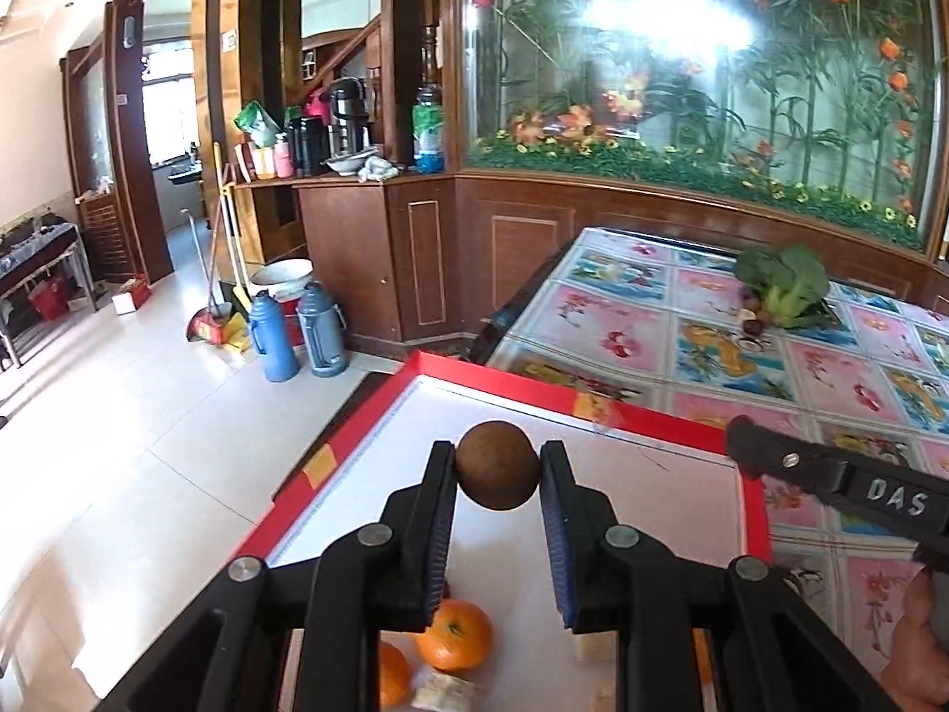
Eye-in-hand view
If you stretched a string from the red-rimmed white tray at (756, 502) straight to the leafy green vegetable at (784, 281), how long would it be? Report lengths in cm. about 31.7 cm
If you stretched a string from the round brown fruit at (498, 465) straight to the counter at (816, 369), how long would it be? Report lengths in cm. about 42.6 cm
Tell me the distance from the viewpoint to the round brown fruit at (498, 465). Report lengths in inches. about 4.0 in
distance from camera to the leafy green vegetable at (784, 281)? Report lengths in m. about 0.415 m
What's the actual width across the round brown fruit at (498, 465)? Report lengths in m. about 0.021 m
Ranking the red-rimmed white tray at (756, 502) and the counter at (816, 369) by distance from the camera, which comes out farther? the counter
